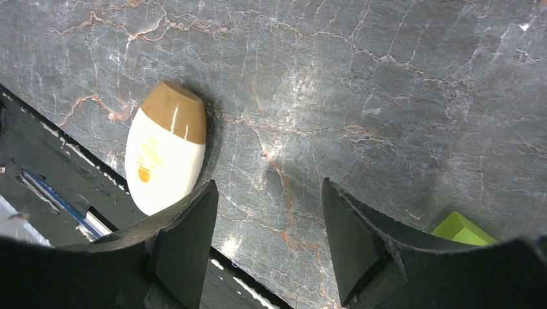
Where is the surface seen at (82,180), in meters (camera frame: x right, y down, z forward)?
(-0.177, 0.024, 0.258)

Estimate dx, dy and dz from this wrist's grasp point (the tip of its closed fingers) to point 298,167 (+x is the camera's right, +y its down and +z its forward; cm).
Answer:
(1.7, -1.0, 2.0)

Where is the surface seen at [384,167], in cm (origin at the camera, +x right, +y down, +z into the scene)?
(6.0, 0.6, 14.9)

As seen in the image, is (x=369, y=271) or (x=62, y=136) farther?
(x=62, y=136)

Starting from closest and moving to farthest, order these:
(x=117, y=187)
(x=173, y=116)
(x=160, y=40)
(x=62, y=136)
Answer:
1. (x=173, y=116)
2. (x=160, y=40)
3. (x=117, y=187)
4. (x=62, y=136)

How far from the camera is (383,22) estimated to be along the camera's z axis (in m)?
0.141

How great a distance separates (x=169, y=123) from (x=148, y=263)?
122 millimetres

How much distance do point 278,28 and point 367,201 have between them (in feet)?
0.368

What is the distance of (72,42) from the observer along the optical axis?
0.240 meters

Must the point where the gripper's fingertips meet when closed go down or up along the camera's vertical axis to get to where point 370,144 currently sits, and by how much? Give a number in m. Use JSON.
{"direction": "up", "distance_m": 0.023}

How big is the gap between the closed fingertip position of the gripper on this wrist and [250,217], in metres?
0.047

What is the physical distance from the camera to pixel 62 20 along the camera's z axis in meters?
0.242

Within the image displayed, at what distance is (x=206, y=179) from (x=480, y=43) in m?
0.173

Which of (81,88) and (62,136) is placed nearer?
(81,88)

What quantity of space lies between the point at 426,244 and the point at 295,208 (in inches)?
4.39

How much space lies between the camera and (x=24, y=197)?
29.5 cm

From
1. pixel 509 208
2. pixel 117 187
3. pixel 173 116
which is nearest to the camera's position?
pixel 509 208

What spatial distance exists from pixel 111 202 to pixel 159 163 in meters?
0.100

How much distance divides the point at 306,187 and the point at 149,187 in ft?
0.354

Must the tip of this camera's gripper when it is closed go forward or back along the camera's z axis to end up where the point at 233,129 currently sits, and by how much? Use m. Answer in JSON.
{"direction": "forward", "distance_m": 0.035}

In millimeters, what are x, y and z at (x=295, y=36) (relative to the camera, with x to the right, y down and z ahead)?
(13, -69, 160)

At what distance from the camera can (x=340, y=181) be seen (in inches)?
6.29

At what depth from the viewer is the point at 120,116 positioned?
227 millimetres

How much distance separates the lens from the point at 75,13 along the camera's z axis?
0.233 meters

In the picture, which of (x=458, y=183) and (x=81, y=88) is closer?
(x=458, y=183)

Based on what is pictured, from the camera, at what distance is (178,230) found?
0.285 ft

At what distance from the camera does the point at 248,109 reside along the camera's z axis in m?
0.178
